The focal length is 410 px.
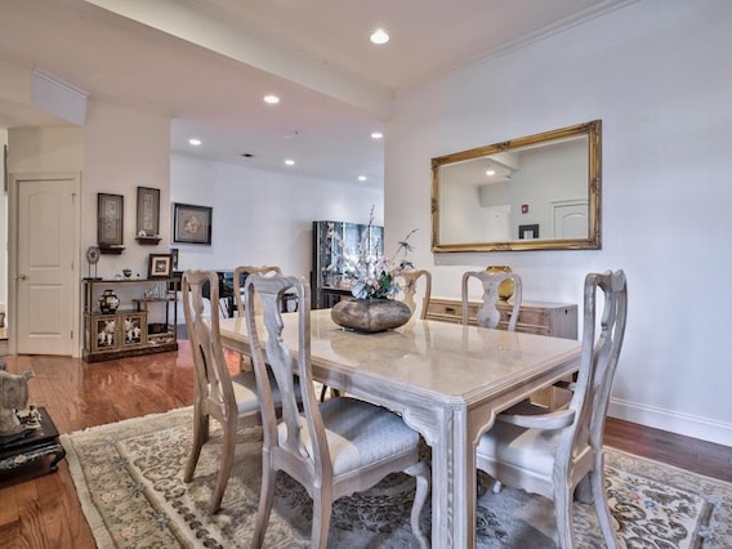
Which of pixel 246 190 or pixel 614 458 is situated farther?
pixel 246 190

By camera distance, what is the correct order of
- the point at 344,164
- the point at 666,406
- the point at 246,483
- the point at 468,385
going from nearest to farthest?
the point at 468,385
the point at 246,483
the point at 666,406
the point at 344,164

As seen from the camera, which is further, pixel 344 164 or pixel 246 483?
pixel 344 164

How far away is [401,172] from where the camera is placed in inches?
172

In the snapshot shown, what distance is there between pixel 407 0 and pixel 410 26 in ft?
1.07

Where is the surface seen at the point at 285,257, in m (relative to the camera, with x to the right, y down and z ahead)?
(-1.61, -0.35, 8.13)

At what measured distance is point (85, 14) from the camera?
275 centimetres

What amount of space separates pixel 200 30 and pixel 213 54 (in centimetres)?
17

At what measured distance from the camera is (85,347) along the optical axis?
4.37m

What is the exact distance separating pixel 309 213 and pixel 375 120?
391 centimetres

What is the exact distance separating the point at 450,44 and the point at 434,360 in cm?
299

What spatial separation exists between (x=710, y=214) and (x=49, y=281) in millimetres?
5947

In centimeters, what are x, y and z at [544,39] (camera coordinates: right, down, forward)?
(141, -187, 328)

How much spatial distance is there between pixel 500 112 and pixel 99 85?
12.8 feet

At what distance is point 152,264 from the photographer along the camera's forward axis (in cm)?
480

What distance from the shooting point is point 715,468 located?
86.9 inches

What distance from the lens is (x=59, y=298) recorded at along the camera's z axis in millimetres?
4458

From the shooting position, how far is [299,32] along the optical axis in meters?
3.25

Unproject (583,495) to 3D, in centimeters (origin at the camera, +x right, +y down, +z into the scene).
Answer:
(97, 99, 186)

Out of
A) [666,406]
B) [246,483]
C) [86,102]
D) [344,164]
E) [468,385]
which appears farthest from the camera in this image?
[344,164]

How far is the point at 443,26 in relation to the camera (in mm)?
3180

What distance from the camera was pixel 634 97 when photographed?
9.33 feet

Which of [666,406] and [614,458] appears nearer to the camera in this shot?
[614,458]
